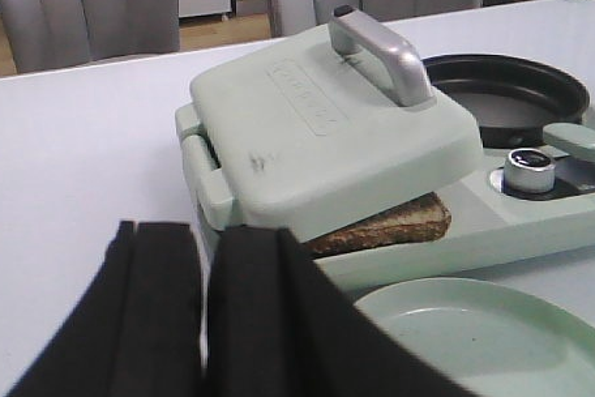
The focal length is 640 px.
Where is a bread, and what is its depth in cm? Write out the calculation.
Position in the image: (422, 220)
Edge pixels: (331, 255), (448, 210)
Span in the image = sqrt((448 - 331)**2 + (255 - 210)**2) = 125 px
Physical span ~ 8.3 cm
Depth = focal length * physical span / span in the image = 640 * 8.3 / 125 = 42.5 cm
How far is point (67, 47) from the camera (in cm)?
176.2
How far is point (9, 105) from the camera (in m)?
0.830
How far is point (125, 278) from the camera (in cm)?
9.4
